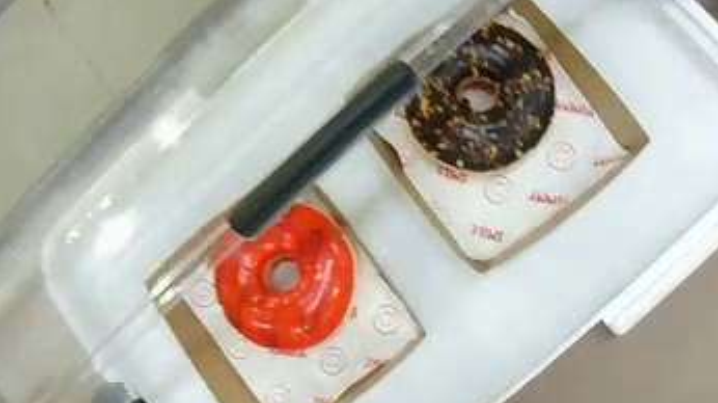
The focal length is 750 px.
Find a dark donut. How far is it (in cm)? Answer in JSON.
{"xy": [496, 61], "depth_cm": 43.9}
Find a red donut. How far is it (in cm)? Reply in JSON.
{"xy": [281, 316], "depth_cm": 45.5}
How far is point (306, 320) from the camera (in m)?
0.45
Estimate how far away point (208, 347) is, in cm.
47.3
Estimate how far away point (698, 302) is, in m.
0.43
